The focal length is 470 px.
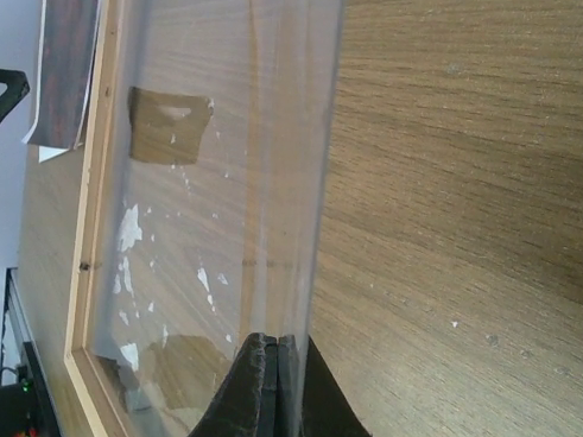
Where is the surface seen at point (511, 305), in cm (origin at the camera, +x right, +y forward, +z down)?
(5.2, 11.2, 2.1)

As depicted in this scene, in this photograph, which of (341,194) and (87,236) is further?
(87,236)

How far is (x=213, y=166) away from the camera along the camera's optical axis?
225 millimetres

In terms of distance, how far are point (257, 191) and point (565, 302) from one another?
0.12 metres

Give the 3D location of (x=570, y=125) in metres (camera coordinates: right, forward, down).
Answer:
(0.061, 0.102, -0.020)

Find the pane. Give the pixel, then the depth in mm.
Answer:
[240, 92], 206 mm

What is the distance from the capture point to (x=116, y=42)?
29.0cm

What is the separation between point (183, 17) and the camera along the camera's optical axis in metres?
0.25

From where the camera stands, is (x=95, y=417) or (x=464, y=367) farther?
(x=95, y=417)

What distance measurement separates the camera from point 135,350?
0.993ft

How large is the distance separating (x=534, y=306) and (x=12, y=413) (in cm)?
57.3

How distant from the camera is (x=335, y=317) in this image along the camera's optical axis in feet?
0.52

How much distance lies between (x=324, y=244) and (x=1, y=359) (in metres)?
0.86

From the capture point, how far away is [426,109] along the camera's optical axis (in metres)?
0.13

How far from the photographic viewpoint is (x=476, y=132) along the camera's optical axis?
0.12 m

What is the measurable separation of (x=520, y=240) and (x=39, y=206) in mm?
600

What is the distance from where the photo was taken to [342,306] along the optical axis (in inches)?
6.13

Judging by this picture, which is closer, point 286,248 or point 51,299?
point 286,248
